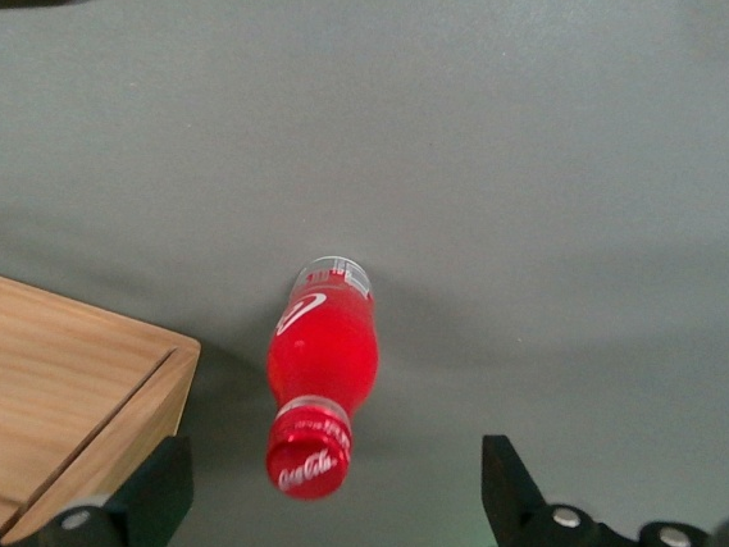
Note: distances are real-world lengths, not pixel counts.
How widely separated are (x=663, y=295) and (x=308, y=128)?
0.892 ft

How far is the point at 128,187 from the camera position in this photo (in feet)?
1.02

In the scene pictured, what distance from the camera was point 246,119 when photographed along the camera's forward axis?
303 mm

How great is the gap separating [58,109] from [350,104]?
0.18 meters

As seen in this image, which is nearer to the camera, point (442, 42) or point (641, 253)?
point (442, 42)

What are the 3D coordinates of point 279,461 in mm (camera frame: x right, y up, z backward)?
(-26, -58, -150)

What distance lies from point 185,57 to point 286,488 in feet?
0.83

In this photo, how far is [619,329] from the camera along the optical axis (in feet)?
1.17

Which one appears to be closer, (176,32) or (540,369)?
(176,32)

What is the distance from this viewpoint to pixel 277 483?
151 millimetres

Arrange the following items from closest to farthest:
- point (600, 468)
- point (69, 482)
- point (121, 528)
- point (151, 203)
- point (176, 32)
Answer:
point (121, 528)
point (69, 482)
point (176, 32)
point (151, 203)
point (600, 468)

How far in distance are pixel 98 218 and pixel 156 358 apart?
0.335ft

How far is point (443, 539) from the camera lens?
39.9 cm

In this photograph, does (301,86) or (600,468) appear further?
(600,468)

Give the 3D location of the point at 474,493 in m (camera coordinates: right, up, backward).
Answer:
(0.087, -0.175, -0.388)

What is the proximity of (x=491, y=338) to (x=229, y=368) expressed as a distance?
18.7 cm

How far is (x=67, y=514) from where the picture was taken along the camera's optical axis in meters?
0.10

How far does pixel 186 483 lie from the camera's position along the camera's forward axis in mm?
137

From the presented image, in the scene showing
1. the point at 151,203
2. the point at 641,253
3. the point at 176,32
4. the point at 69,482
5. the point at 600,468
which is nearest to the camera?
the point at 69,482

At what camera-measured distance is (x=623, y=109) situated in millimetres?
312

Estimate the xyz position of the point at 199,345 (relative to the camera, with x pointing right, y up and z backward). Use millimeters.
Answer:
(-111, -48, -330)

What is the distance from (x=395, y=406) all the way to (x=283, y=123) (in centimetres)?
21.2

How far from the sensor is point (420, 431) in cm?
37.0
